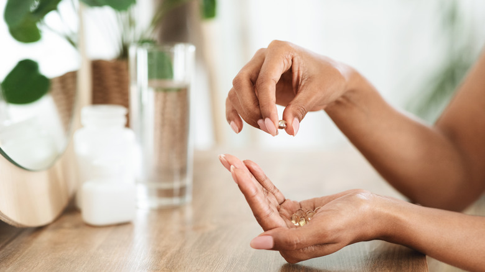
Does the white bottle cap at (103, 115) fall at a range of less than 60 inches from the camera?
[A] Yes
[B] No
A
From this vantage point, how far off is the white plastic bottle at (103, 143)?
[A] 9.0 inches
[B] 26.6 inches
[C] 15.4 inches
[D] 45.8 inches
B
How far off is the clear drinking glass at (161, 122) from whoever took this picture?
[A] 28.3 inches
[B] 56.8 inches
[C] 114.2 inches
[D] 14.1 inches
A
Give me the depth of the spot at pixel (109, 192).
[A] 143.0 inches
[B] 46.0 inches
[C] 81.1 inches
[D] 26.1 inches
D
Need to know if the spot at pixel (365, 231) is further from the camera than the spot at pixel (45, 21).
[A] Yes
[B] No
B
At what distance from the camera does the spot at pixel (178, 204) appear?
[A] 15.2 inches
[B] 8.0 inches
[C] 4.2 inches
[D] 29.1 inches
D
